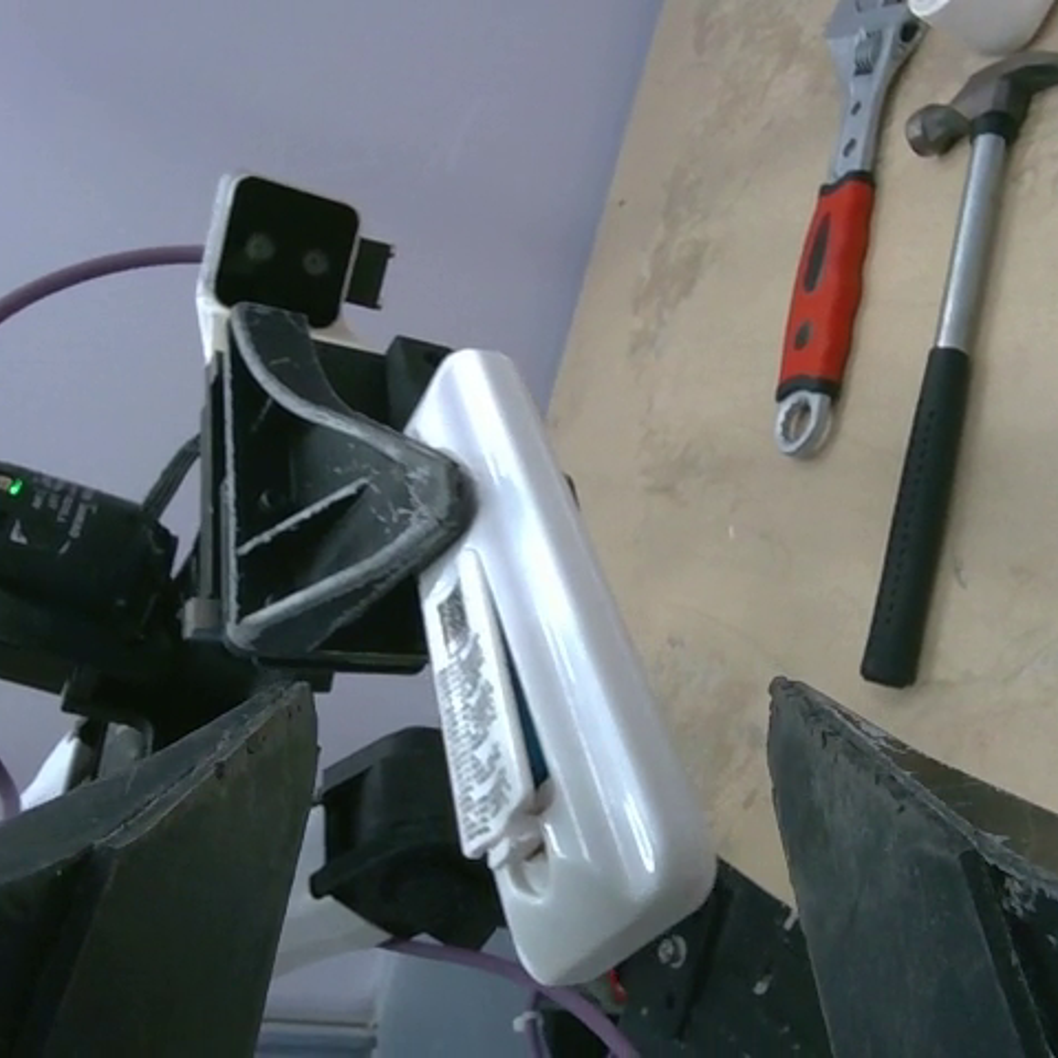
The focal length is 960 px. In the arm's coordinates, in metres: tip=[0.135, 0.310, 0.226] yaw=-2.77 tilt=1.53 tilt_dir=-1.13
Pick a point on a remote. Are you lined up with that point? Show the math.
Remote: pixel (569, 706)
Going straight down, the gripper lands at: (666, 741)
Gap right in the image ≈ -0.013 m
Gap up in the image ≈ 0.009 m
Image right, in the arm's axes = (cos(yaw), sin(yaw)) = (cos(-2.77), sin(-2.77)) = (-0.932, -0.363)
Image up, in the arm's axes = (-sin(yaw), cos(yaw)) = (0.363, -0.932)
Move = gap right × image right + gap up × image up = -0.013 × (-0.932, -0.363) + 0.009 × (0.363, -0.932) = (0.015, -0.004) m
New position = tip + move = (0.135, 0.310) + (0.015, -0.004) = (0.150, 0.306) m
Length of the move = √(0.015² + (-0.004)²) = 0.016 m
Lined up (within 0.02 m)? 0.016 < 0.02, so yes
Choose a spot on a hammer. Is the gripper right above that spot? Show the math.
Hammer: pixel (944, 419)
Going straight down, the gripper lands at: (666, 741)
Gap right in the image ≈ -0.036 m (as if seen from straight overhead; perspective puts the point's pixel right of the landing spot)
Gap up in the image ≈ 0.180 m
Image right, in the arm's axes = (cos(yaw), sin(yaw)) = (cos(-2.77), sin(-2.77)) = (-0.932, -0.363)
Image up, in the arm's axes = (-sin(yaw), cos(yaw)) = (0.363, -0.932)
Move = gap right × image right + gap up × image up = -0.036 × (-0.932, -0.363) + 0.180 × (0.363, -0.932) = (0.099, -0.155) m
New position = tip + move = (0.135, 0.310) + (0.099, -0.155) = (0.234, 0.155) m
Length of the move = √(0.099² + (-0.155)²) = 0.184 m
Lined up (within 0.02 m)? 0.184 ≥ 0.02, so no
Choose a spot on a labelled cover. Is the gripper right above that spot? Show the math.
Labelled cover: pixel (474, 710)
Going straight down, the gripper lands at: (666, 741)
Gap right in the image ≈ -0.032 m
Gap up in the image ≈ 0.016 m
Image right, in the arm's axes = (cos(yaw), sin(yaw)) = (cos(-2.77), sin(-2.77)) = (-0.932, -0.363)
Image up, in the arm's axes = (-sin(yaw), cos(yaw)) = (0.363, -0.932)
Move = gap right × image right + gap up × image up = -0.032 × (-0.932, -0.363) + 0.016 × (0.363, -0.932) = (0.036, -0.003) m
New position = tip + move = (0.135, 0.310) + (0.036, -0.003) = (0.171, 0.307) m
Length of the move = √(0.036² + (-0.003)²) = 0.036 m
Lined up (within 0.02 m)? 0.036 ≥ 0.02, so no
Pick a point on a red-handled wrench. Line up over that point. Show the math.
Red-handled wrench: pixel (827, 241)
Going straight down, the gripper lands at: (666, 741)
Gap right in the image ≈ -0.052 m (as if seen from straight overhead; perspective puts the point's pixel right of the landing spot)
Gap up in the image ≈ 0.307 m
Image right, in the arm's axes = (cos(yaw), sin(yaw)) = (cos(-2.77), sin(-2.77)) = (-0.932, -0.363)
Image up, in the arm's axes = (-sin(yaw), cos(yaw)) = (0.363, -0.932)
Move = gap right × image right + gap up × image up = -0.052 × (-0.932, -0.363) + 0.307 × (0.363, -0.932) = (0.160, -0.267) m
New position = tip + move = (0.135, 0.310) + (0.160, -0.267) = (0.295, 0.043) m
Length of the move = √(0.160² + (-0.267)²) = 0.311 m
Lined up already (within 0.02 m)? 0.311 ≥ 0.02, so no
